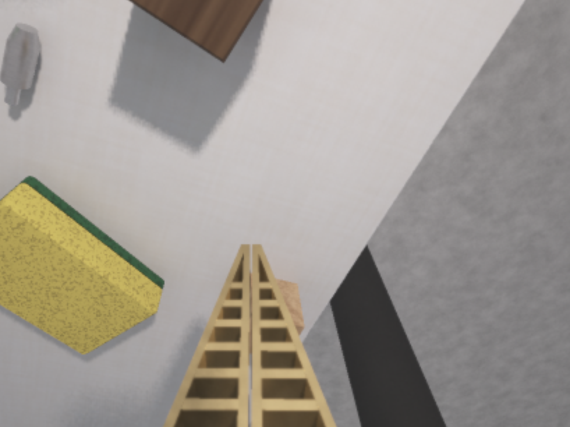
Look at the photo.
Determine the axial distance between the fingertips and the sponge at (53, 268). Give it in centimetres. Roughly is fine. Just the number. 5
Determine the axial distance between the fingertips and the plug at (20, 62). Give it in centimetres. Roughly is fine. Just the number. 6
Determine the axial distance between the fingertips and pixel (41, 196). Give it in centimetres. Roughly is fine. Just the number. 7
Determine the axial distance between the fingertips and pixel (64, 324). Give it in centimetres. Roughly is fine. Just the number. 5
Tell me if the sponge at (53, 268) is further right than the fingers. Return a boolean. false
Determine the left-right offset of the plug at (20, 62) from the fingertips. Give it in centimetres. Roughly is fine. left by 9
